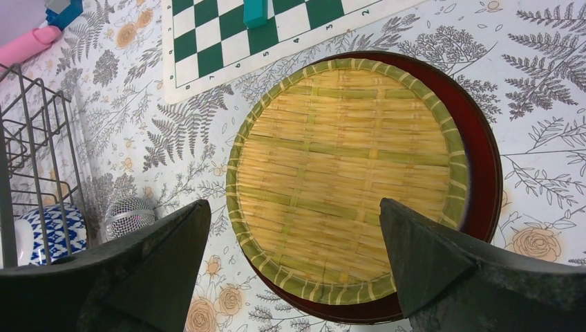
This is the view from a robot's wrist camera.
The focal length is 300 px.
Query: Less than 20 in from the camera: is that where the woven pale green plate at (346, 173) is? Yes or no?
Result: yes
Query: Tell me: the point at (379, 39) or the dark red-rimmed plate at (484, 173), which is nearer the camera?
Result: the dark red-rimmed plate at (484, 173)
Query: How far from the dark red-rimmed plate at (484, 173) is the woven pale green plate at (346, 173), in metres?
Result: about 0.090 m
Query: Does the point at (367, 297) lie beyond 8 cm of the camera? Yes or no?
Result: yes
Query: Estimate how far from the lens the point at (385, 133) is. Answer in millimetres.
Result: about 215 mm
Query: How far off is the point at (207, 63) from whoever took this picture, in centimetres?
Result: about 36.4 cm
